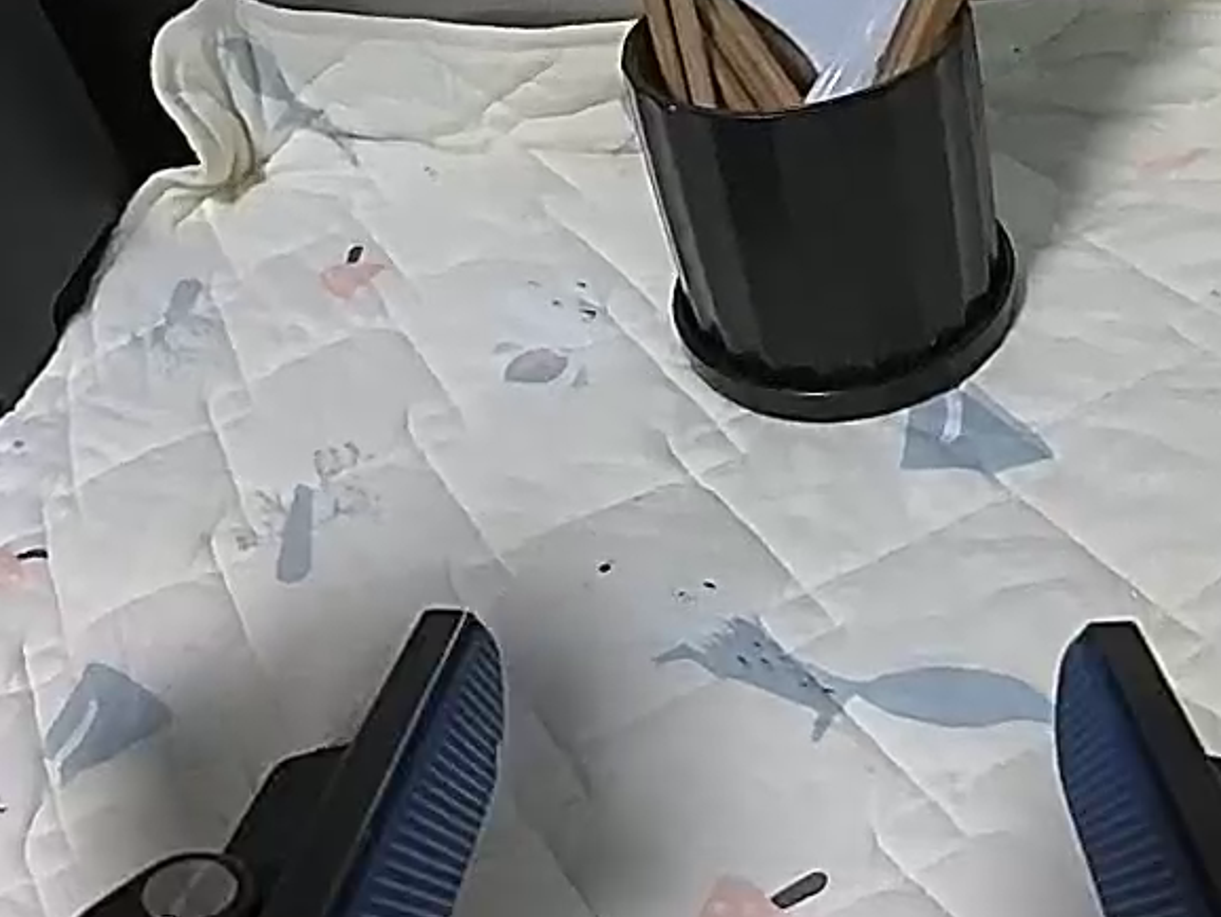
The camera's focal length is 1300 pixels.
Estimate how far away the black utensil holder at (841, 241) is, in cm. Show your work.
Actual span ~ 9.6 cm
Edges: (671, 237), (990, 174)
Span in pixels = sqrt((990 - 671)**2 + (237 - 174)**2) = 325 px
Depth = focal length * actual span / span in pixels = 1300 * 9.6 / 325 = 38.4 cm
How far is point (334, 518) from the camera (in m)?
0.404
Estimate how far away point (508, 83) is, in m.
0.545
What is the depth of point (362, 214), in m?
0.542
